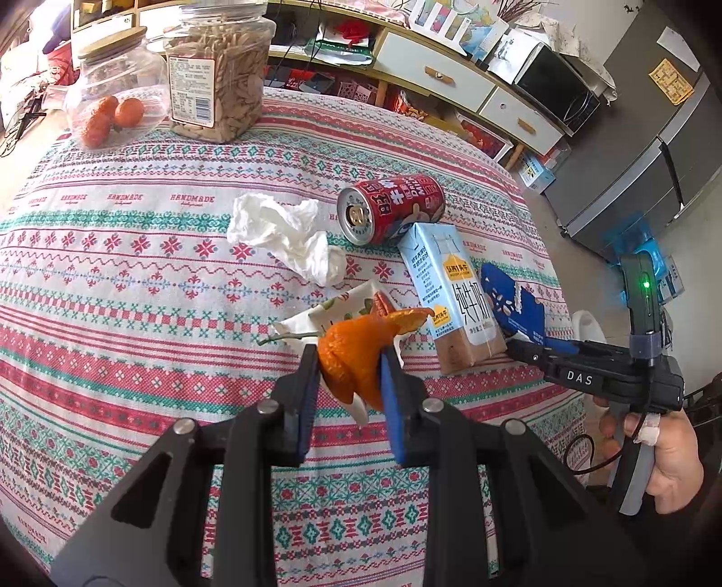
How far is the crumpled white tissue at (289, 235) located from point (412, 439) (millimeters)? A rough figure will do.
141
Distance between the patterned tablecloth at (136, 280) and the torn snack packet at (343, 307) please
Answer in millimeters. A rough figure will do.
151
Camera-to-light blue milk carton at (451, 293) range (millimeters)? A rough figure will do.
190
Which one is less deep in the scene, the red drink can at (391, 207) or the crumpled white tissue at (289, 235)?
crumpled white tissue
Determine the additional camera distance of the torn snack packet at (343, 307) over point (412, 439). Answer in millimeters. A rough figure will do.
118
